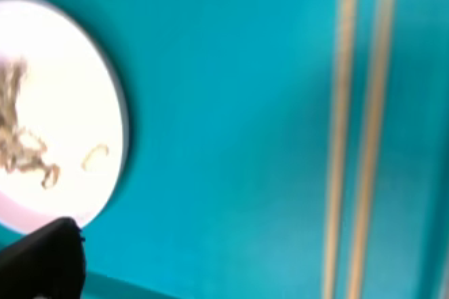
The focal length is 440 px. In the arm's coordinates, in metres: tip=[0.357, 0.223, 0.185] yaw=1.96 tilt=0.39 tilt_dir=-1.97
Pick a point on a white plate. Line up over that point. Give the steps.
White plate: at (11, 27)
Where the gripper would land: (362, 96)
Offset right in the image ≈ -0.272 m
Offset up in the image ≈ 0.039 m
Image right, in the arm's axes = (cos(yaw), sin(yaw)) = (cos(1.96), sin(1.96)) = (-0.379, 0.925)
Image up, in the arm's axes = (-sin(yaw), cos(yaw)) = (-0.925, -0.379)
Move = offset right × image right + offset up × image up = -0.272 × (-0.379, 0.925) + 0.039 × (-0.925, -0.379) = (0.067, -0.266) m
Target = tip + move = (0.357, 0.223) + (0.067, -0.266) = (0.424, -0.043) m
Distance to move = √(0.067² + (-0.266)²) = 0.274 m
Lined up before moving (within 0.02 m)? 0.274 ≥ 0.02, so no
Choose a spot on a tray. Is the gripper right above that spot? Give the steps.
Tray: at (206, 10)
Where the gripper would land: (362, 96)
Offset right in the image ≈ -0.108 m
Offset up in the image ≈ 0.053 m
Image right, in the arm's axes = (cos(yaw), sin(yaw)) = (cos(1.96), sin(1.96)) = (-0.379, 0.925)
Image up, in the arm's axes = (-sin(yaw), cos(yaw)) = (-0.925, -0.379)
Move = offset right × image right + offset up × image up = -0.108 × (-0.379, 0.925) + 0.053 × (-0.925, -0.379) = (-0.008, -0.120) m
Target = tip + move = (0.357, 0.223) + (-0.008, -0.120) = (0.349, 0.103) m
Distance to move = √((-0.008)² + (-0.120)²) = 0.120 m
Lined up (within 0.02 m)? 0.120 ≥ 0.02, so no
